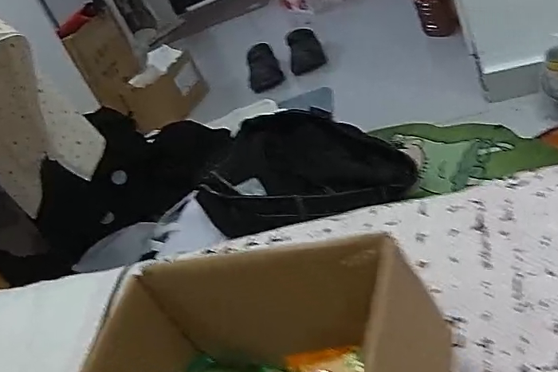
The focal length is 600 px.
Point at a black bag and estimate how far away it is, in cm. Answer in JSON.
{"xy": [315, 166], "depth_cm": 107.7}
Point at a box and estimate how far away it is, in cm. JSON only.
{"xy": [271, 303], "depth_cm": 30.7}
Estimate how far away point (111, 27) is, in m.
1.799
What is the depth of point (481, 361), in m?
0.314
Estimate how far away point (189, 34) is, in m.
2.714
